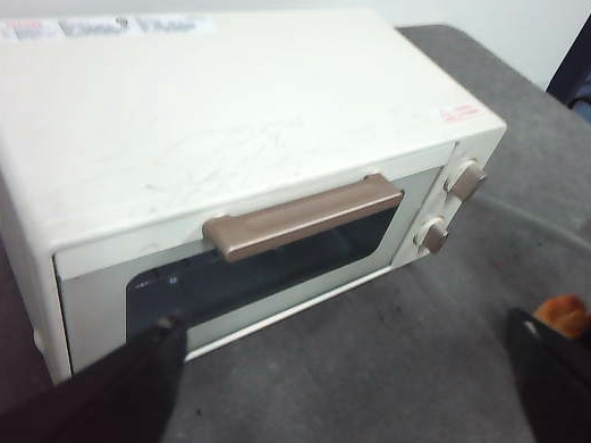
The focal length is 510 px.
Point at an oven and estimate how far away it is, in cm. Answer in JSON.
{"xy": [225, 123], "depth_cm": 33.2}
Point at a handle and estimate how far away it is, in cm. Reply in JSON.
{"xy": [304, 216], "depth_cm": 31.1}
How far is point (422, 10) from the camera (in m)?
1.068
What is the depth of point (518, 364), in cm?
11.0
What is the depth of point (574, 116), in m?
0.993
